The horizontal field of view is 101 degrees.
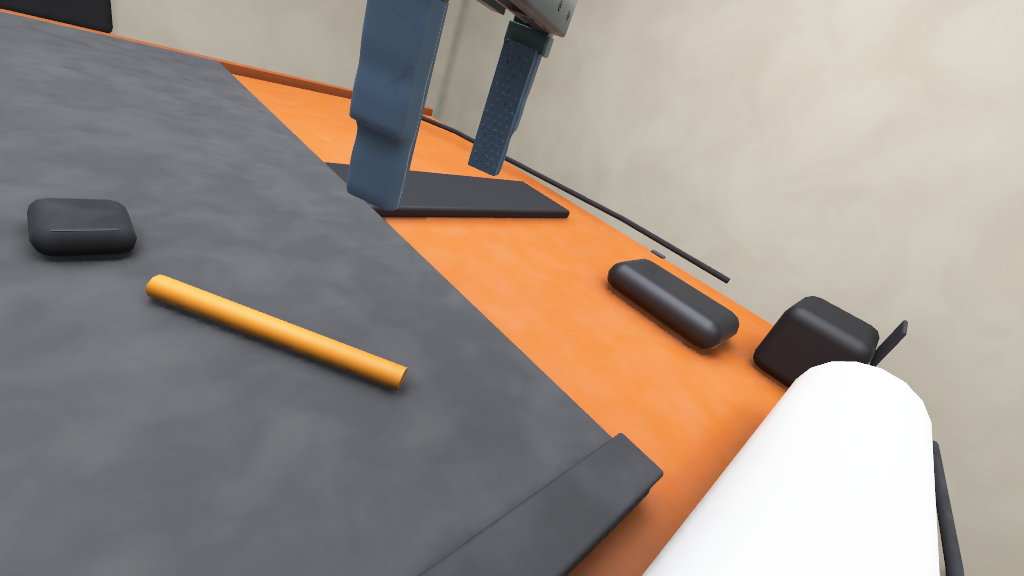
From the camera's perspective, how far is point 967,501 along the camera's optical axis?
1351mm

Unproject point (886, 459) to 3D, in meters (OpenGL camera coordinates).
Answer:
(0.226, -0.103, -0.255)

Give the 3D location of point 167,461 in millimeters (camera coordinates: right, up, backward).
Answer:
(-161, -81, -198)

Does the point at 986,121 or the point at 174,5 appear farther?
the point at 174,5

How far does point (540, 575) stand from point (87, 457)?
0.698ft

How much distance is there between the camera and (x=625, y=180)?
6.677 feet

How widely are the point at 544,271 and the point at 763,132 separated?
1487 mm

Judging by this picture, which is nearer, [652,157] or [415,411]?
[415,411]

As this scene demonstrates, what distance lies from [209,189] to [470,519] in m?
0.409

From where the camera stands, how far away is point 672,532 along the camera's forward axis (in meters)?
0.293

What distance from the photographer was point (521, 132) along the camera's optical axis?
96.33 inches

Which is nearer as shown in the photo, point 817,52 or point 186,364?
point 186,364

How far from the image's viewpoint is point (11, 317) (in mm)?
233

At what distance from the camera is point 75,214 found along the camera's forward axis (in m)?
0.289

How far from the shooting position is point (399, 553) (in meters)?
0.198

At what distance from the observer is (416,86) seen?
0.143m

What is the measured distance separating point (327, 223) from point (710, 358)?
48.5cm

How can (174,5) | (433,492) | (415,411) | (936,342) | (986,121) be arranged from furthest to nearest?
1. (174,5)
2. (936,342)
3. (986,121)
4. (415,411)
5. (433,492)

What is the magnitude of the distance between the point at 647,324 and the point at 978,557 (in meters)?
1.724

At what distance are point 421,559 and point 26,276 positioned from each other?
0.965 ft

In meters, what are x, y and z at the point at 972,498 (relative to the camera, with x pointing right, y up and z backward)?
(1.459, -0.667, -1.343)

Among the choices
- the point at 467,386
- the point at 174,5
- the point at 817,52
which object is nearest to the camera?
the point at 467,386

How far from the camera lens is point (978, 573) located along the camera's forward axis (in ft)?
4.438
